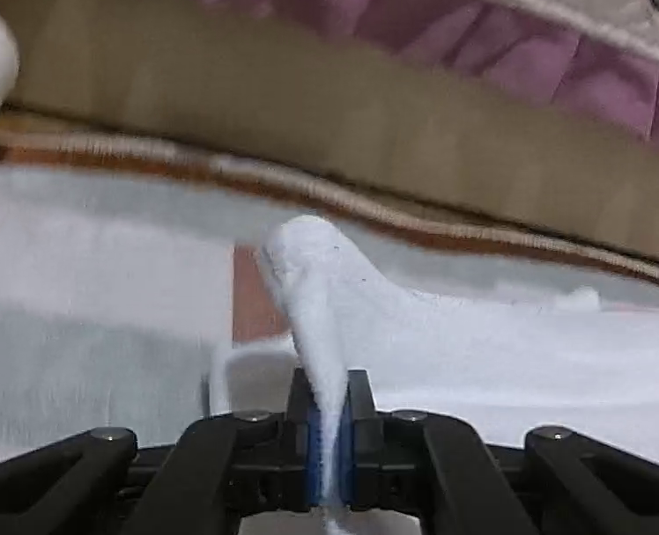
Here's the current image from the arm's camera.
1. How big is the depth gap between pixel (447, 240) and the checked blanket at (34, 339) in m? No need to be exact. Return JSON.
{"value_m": 0.14}
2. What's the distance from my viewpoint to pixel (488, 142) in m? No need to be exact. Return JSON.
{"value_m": 0.37}
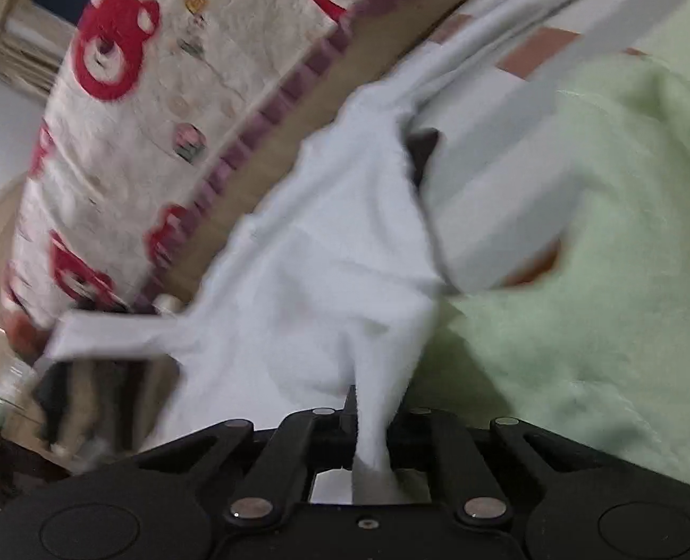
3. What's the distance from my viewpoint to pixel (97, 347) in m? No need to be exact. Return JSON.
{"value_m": 0.58}
